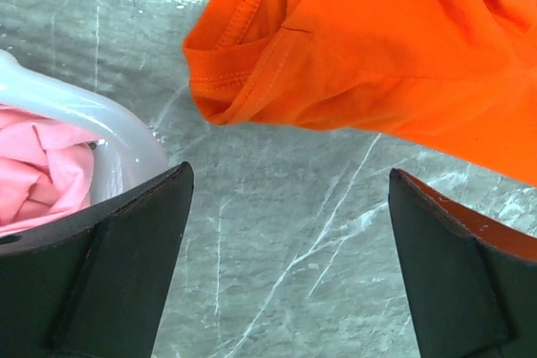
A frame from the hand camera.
How far must the end effector move forward until its tips are level with the orange cloth at (x=438, y=24)? Measure in inches.
roughly 5 inches
The orange cloth at (x=438, y=24) sideways from the fingers: how far? Measure in inches.
4 inches right
